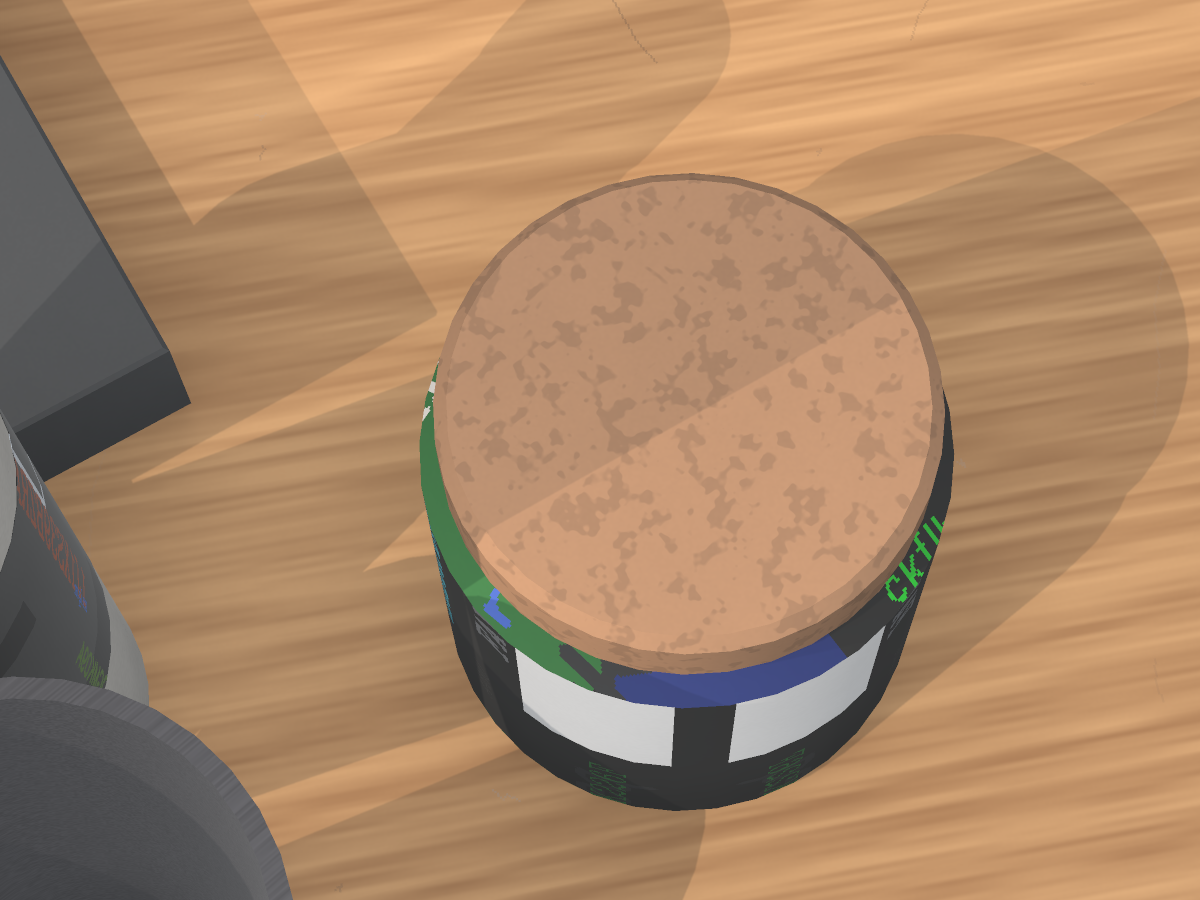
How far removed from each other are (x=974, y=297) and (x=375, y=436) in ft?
0.362

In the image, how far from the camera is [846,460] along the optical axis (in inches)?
16.29

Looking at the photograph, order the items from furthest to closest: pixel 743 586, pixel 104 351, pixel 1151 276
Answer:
pixel 1151 276 → pixel 104 351 → pixel 743 586

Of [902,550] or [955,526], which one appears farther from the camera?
[955,526]

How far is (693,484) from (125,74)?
0.591 feet

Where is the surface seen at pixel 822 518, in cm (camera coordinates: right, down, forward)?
(3.1, 1.0, 41.1)

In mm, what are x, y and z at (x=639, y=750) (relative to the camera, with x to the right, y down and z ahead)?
(6, 46, 450)

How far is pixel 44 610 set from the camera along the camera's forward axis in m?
0.416

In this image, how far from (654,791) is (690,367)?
8.9 centimetres

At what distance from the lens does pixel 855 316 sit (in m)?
0.421

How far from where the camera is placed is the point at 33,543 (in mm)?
404

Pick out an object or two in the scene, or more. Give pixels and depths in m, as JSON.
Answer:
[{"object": "jar", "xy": [684, 487], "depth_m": 0.413}]

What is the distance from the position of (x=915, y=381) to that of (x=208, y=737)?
5.96 inches

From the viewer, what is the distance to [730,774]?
467 mm

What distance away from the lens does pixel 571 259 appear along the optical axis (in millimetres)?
424

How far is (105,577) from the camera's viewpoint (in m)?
0.510

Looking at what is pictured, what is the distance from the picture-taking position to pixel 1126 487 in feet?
1.684

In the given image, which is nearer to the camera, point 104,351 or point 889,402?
point 889,402
